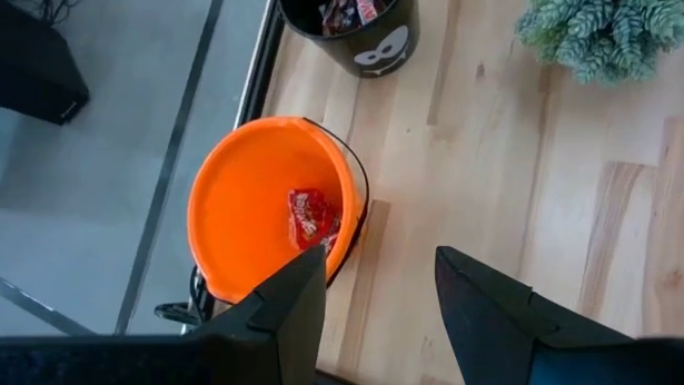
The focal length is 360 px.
How far away does the spot at (268,314) sit from the point where this was shot? Report lengths in cm. Round it.
The spot at (268,314) sits about 6 cm away.
Where along the depth axis is the spot at (80,275), counting from the camera? Report lengths in cm. Round it.
Around 181 cm.
Which has the larger distance to the camera, the spot at (654,134) or the spot at (345,88)?
The spot at (345,88) is further away.
Is distance camera to the spot at (331,345) smaller than 50 cm?
Yes
For this image, determine the depth of the spot at (601,293). Report lengths in cm. Round it.
Roughly 32 cm from the viewpoint.
How far are the spot at (654,134) and the spot at (601,293) from each other? Report lengths in cm. Round it.
I get 16 cm.
Estimate the camera's range to the spot at (336,190). Report lengths in cm. Round it.
About 40 cm from the camera.
